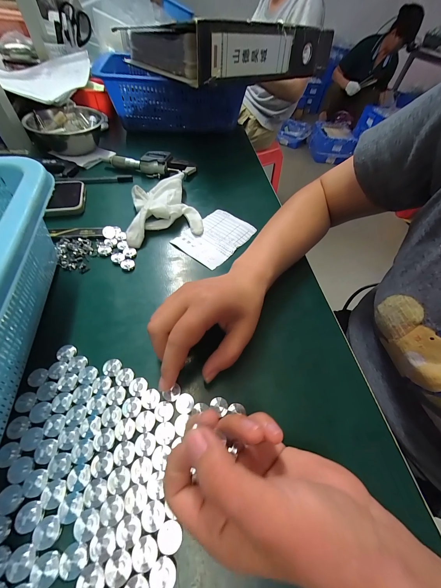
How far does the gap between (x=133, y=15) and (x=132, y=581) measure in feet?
3.104

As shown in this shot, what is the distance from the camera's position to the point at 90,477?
158 millimetres

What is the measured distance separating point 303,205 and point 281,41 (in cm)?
38.1

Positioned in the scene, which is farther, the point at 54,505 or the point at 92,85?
the point at 92,85

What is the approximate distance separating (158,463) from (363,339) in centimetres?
26.9

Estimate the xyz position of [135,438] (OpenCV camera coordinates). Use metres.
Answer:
(-0.065, 0.111, 0.172)

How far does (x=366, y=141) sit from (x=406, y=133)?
0.120 ft

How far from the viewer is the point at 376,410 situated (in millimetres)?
199

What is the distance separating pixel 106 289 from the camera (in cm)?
25.6

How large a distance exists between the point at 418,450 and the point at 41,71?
0.963 meters

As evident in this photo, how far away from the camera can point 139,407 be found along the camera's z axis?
0.607 ft

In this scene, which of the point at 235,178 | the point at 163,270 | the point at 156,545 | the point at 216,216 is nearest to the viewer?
the point at 156,545

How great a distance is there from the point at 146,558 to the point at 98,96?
74.2 cm

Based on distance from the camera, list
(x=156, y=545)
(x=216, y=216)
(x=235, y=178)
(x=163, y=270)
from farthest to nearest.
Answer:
1. (x=235, y=178)
2. (x=216, y=216)
3. (x=163, y=270)
4. (x=156, y=545)

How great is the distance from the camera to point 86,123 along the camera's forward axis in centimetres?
43.3

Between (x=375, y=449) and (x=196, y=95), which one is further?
(x=196, y=95)

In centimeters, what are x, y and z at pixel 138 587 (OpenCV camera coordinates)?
(-4.8, 17.2, 13.2)

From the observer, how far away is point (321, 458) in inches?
5.48

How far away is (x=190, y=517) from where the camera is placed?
0.119 m

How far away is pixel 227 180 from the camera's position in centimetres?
42.9

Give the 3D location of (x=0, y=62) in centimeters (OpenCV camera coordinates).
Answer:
(-56.9, -59.8, 58.0)

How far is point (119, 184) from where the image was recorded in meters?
0.379

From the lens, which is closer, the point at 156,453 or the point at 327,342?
the point at 156,453
